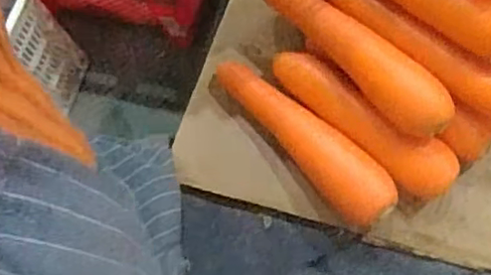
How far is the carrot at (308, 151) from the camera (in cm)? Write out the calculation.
Edges: (227, 62), (382, 216)
True span ≈ 15.7 cm
Apparent span = √((382 − 227)² + (216 − 62)²) = 218 px
Focal length ≈ 610 px
Depth = focal length × true span / apparent span = 610 × 15.7 / 218 = 43.9 cm
